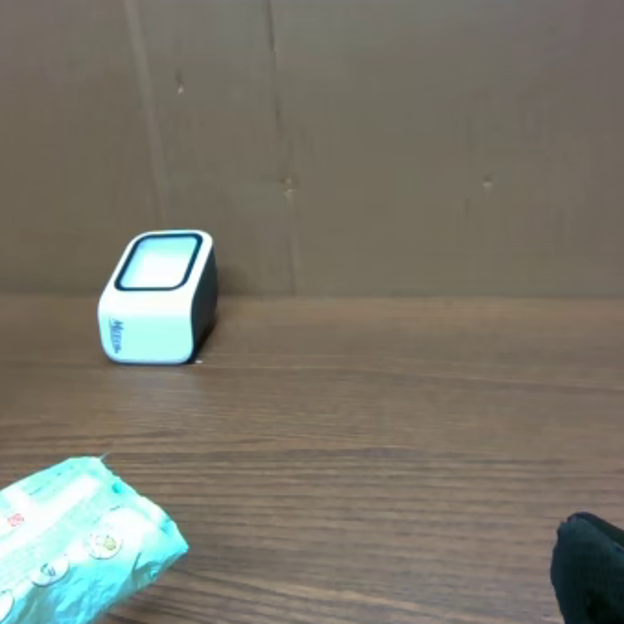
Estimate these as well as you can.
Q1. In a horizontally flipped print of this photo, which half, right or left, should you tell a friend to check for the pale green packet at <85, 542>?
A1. Right

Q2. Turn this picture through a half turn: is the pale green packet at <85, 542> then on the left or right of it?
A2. Right

